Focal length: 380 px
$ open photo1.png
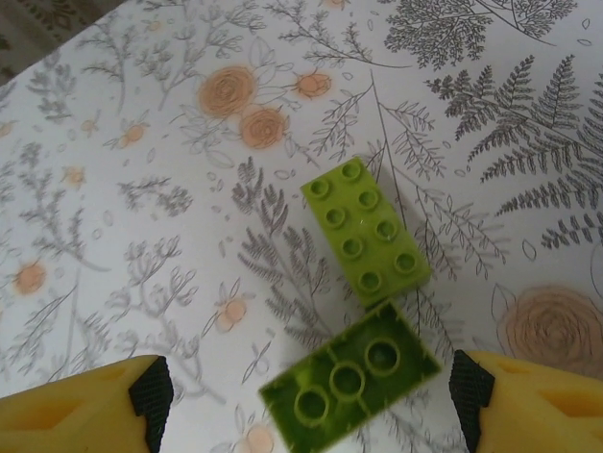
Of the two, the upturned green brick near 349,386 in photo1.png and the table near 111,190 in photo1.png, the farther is the table.
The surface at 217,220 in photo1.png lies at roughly 0.205 m from the camera.
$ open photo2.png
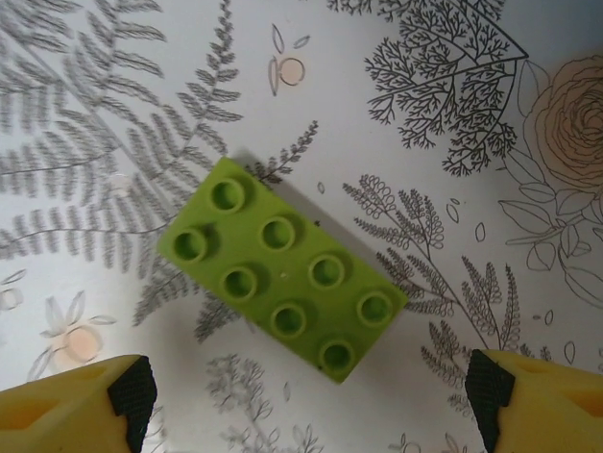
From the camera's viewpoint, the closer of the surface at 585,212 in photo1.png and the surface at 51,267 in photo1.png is the surface at 585,212 in photo1.png.
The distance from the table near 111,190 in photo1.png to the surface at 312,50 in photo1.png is 0.150 m.
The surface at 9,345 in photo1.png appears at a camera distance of 0.210 m.
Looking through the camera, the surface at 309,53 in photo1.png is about 0.230 m away.
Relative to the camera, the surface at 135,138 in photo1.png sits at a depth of 0.241 m.
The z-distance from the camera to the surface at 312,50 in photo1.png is 0.230 m.
